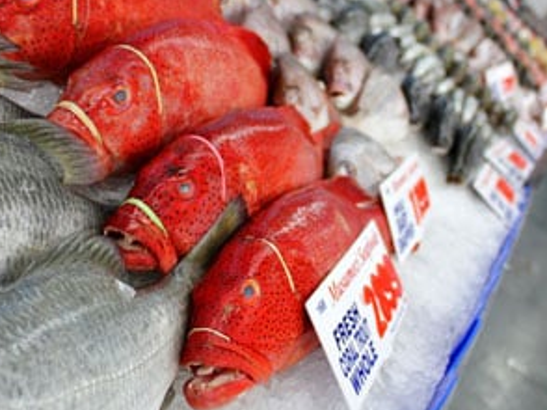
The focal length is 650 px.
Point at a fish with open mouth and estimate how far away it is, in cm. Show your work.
Position in the image: (270, 289)
Opposite edges: (188, 403), (350, 177)
Size in the image = sqrt((350 - 188)^2 + (403 - 177)^2) = 278 px
True size: about 26.7 cm
Distance = focal length * true size / size in the image = 650 * 26.7 / 278 = 62.4 cm
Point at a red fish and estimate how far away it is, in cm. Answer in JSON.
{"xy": [86, 0], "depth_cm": 69.6}
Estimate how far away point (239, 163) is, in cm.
70.1
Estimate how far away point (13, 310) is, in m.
0.473
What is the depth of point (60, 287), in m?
0.508
